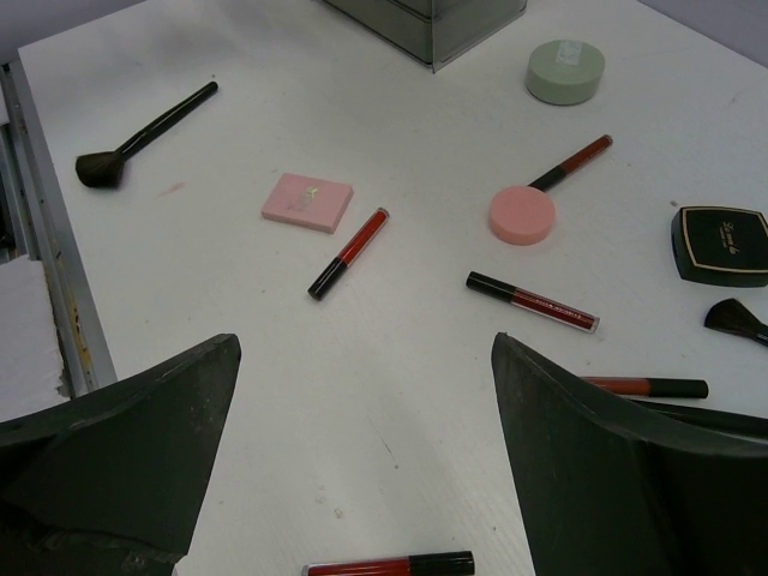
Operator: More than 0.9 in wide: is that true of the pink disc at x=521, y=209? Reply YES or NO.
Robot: YES
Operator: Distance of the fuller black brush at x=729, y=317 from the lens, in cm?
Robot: 34.3
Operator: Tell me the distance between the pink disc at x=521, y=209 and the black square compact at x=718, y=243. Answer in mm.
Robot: 153
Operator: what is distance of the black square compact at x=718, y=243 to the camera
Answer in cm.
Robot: 36.4
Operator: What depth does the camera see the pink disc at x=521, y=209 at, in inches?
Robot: 15.9
